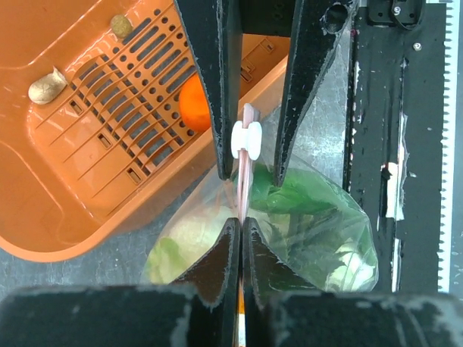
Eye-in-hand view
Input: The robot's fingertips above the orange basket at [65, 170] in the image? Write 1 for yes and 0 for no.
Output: 0.
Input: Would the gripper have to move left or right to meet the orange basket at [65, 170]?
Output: It's left for the orange basket at [65, 170].
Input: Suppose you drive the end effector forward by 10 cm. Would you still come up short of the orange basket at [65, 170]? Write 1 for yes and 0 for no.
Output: 1
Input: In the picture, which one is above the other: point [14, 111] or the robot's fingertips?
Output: In the picture, point [14, 111] is above the robot's fingertips.
